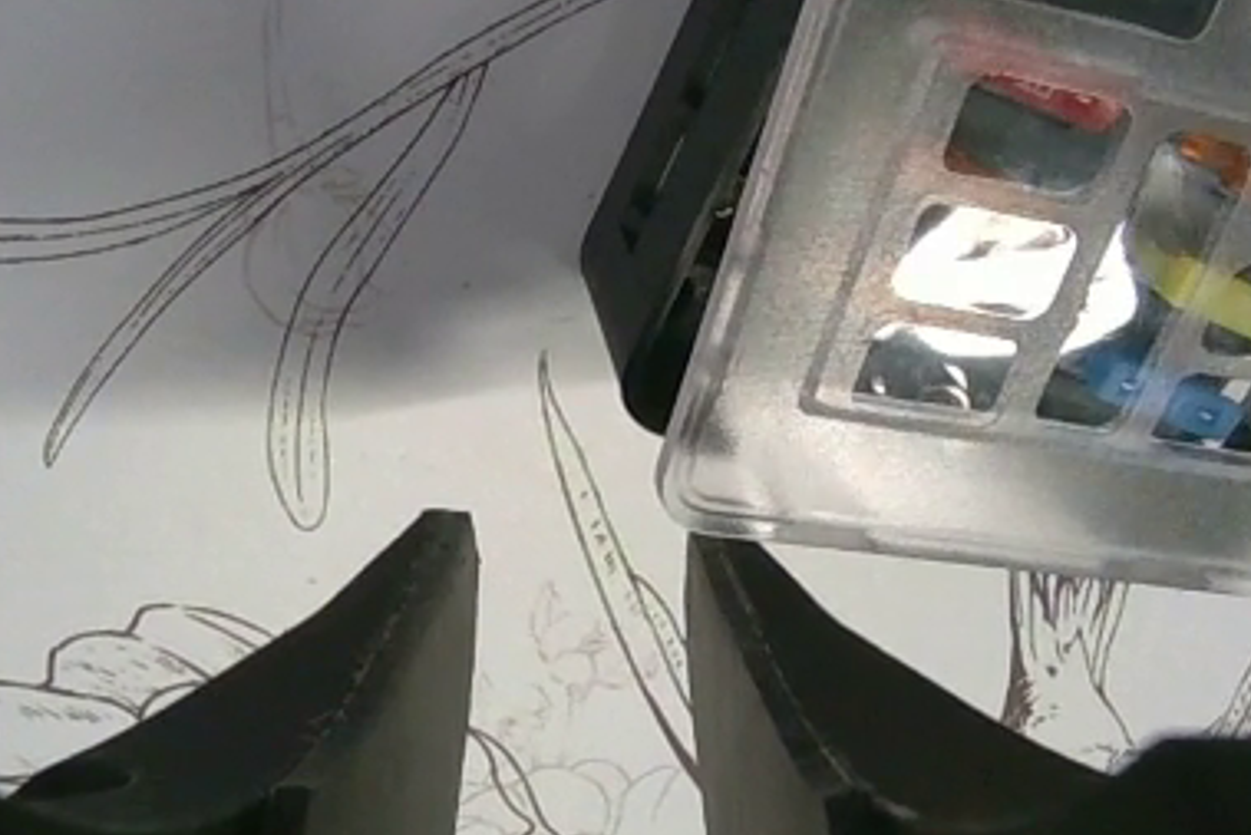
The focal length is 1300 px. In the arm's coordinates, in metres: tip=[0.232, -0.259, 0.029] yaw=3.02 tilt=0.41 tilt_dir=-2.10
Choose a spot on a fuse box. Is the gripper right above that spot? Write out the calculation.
Fuse box: pixel (1117, 150)
Going straight down, the gripper lands at: (509, 430)
Gap right in the image ≈ 0.053 m
Gap up in the image ≈ 0.049 m
Image right, in the arm's axes = (cos(yaw), sin(yaw)) = (cos(3.02), sin(3.02)) = (-0.993, 0.121)
Image up, in the arm's axes = (-sin(yaw), cos(yaw)) = (-0.121, -0.993)
Move = gap right × image right + gap up × image up = 0.053 × (-0.993, 0.121) + 0.049 × (-0.121, -0.993) = (-0.059, -0.042) m
New position = tip + move = (0.232, -0.259) + (-0.059, -0.042) = (0.173, -0.301) m
Distance to move = √((-0.059)² + (-0.042)²) = 0.072 m
Lined up (within 0.02 m)? 0.072 ≥ 0.02, so no
